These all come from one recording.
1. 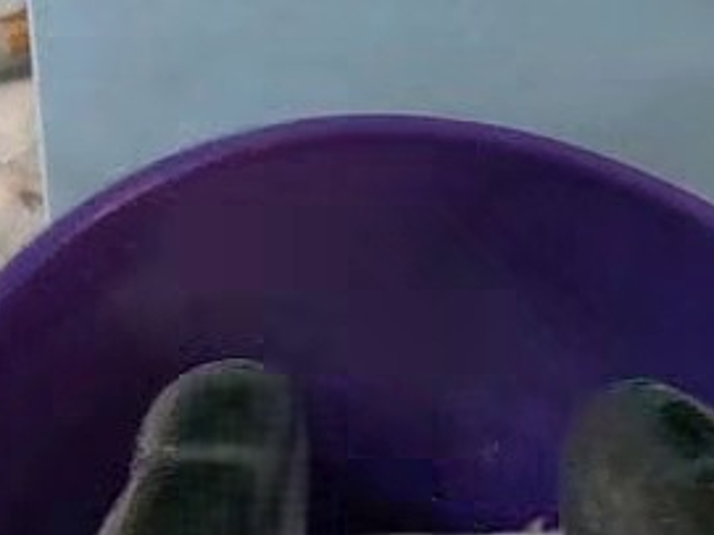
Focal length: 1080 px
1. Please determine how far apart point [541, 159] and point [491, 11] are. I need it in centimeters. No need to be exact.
about 5 cm
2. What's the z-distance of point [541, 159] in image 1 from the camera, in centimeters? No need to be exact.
about 31 cm
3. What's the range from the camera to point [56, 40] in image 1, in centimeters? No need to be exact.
about 35 cm
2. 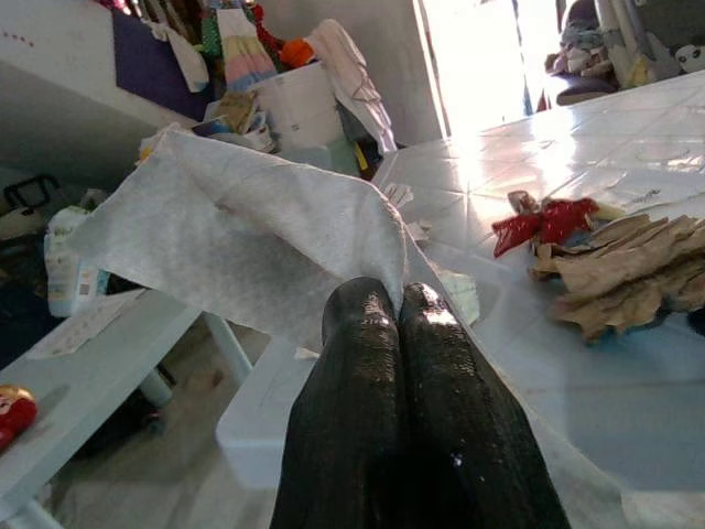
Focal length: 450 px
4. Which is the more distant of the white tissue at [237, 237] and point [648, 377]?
point [648, 377]
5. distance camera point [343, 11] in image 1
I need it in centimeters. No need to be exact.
about 33 cm
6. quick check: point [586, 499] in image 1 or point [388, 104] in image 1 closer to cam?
point [586, 499] in image 1
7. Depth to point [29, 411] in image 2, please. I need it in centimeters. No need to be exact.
about 86 cm
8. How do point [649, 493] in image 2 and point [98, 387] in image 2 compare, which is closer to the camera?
point [649, 493] in image 2
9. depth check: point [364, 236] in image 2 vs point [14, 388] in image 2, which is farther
point [14, 388] in image 2
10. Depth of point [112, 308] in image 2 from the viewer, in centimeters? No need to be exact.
about 128 cm
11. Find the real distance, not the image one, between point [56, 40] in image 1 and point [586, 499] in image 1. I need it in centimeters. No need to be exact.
about 30 cm
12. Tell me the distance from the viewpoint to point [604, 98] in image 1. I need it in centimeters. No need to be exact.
about 35 cm
